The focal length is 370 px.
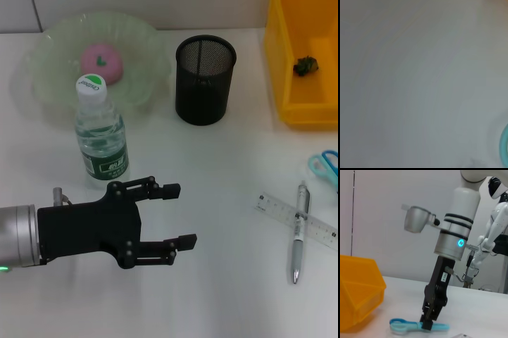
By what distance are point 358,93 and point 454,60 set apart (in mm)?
59

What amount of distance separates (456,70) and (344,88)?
0.067m

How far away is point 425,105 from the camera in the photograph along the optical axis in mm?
212

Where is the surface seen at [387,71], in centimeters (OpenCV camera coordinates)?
(-2.1, -0.7, 22.1)

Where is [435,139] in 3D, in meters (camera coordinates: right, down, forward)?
(0.006, 0.031, 0.207)

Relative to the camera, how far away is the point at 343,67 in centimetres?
22.7

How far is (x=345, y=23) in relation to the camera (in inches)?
9.16

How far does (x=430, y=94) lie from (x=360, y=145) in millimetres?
49

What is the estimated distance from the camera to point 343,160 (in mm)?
216

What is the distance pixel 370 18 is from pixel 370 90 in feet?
0.147

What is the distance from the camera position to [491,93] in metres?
0.205

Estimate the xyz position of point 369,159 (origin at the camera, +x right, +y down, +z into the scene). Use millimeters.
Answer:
(-30, 42, 213)

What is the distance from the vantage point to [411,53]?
22.0cm

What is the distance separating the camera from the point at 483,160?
199 mm

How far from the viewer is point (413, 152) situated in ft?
0.682

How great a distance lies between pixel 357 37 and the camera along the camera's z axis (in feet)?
0.752

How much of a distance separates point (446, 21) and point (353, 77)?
0.064 meters

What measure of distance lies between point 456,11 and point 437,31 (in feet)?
0.055
